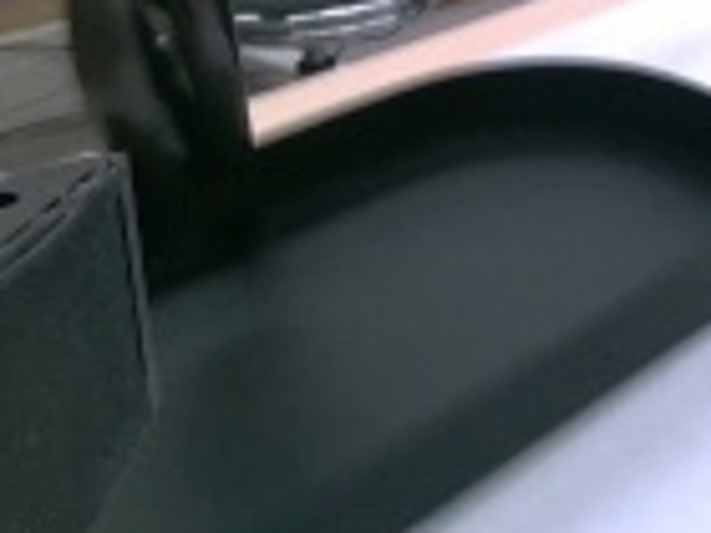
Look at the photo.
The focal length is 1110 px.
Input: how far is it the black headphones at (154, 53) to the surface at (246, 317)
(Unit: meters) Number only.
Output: 0.084
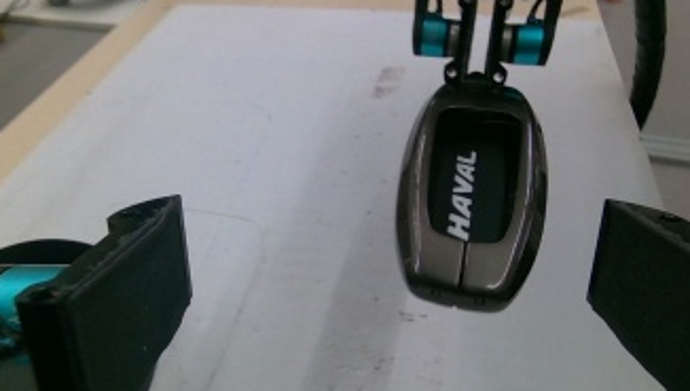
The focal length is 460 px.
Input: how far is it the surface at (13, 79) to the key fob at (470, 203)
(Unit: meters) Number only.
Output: 2.124
